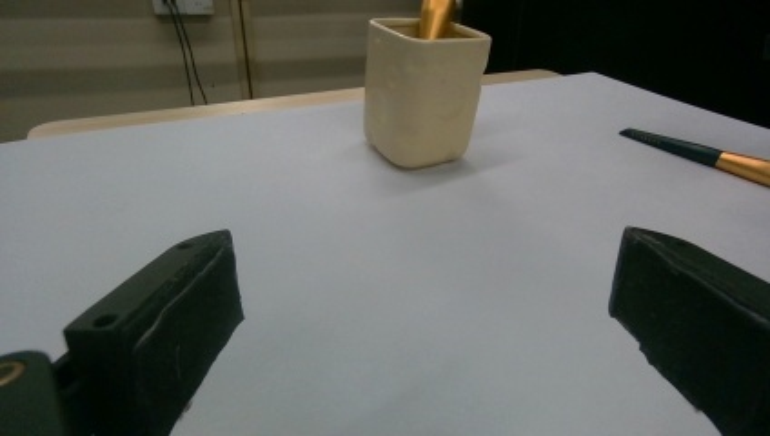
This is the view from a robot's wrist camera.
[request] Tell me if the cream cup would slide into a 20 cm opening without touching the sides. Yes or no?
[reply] Yes.
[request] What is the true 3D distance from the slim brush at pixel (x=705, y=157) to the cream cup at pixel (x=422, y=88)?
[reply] Approx. 32.1 cm.
